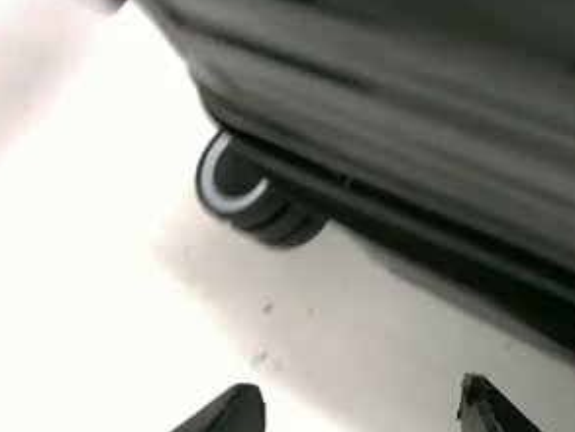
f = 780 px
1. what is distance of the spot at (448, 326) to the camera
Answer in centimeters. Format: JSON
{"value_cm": 34.5}
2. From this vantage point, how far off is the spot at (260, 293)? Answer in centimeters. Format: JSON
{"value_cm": 40.7}
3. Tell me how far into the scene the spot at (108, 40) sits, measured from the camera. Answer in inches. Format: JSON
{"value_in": 22.5}
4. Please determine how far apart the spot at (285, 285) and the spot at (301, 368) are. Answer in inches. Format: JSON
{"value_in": 1.9}
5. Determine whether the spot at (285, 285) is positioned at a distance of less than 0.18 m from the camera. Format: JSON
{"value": false}
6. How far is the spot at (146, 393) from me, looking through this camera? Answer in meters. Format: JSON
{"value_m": 0.414}
